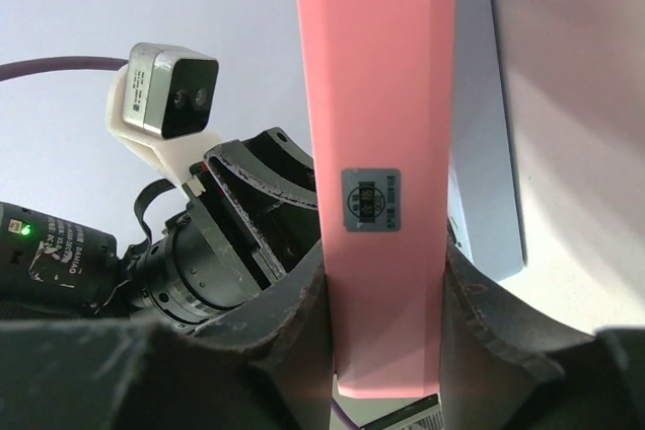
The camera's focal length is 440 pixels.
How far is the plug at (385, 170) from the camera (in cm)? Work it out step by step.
Actual span ≈ 2.9 cm
Edges: (315, 170), (446, 170)
Apparent span = 446 − 315 = 131 px
Distance = focal length × actual span ÷ apparent span = 440 × 2.9 ÷ 131 = 9.7 cm
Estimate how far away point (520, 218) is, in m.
0.20
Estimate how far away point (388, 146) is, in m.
0.10
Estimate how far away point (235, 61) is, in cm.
55.3
